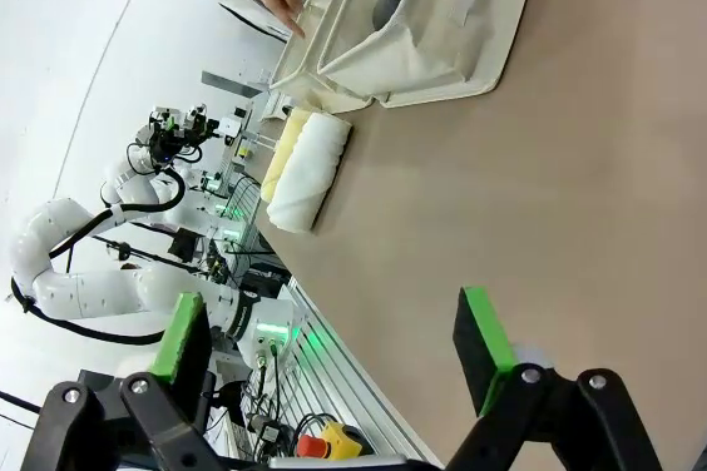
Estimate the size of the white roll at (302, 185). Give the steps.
True size ≈ 20.7 cm
Edge pixels: (282, 230), (334, 118)
Size in the image = √((334 − 282)² + (230 − 118)²) = 123 px
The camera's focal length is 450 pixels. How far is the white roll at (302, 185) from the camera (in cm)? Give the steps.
Depth = focal length × true size / size in the image = 450 × 20.7 / 123 = 75.7 cm
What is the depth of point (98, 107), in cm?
407.0
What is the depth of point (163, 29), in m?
4.257
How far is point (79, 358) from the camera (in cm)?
356.7
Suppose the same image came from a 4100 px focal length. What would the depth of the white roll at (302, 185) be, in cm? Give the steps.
Depth = focal length × true size / size in the image = 4100 × 20.7 / 123 = 690.0 cm
